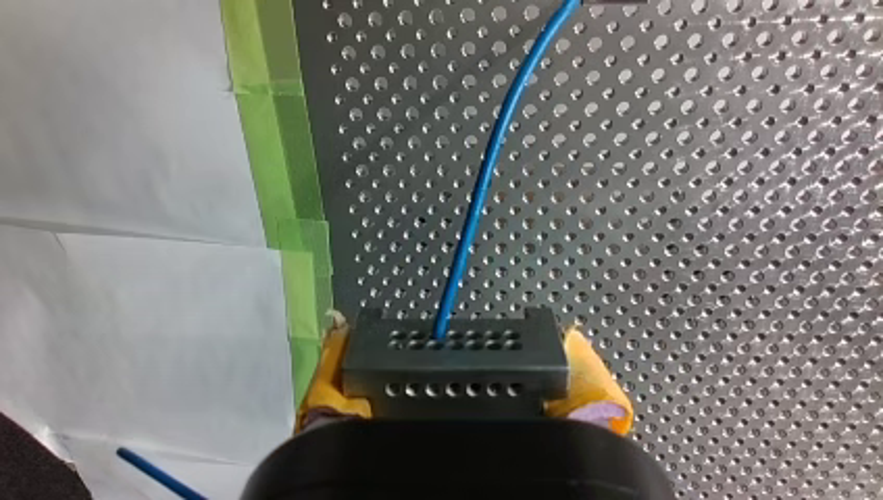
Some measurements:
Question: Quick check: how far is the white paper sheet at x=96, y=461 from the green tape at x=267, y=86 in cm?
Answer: 47cm

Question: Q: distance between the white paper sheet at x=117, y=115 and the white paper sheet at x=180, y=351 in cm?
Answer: 21cm

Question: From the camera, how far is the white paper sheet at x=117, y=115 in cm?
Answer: 47cm

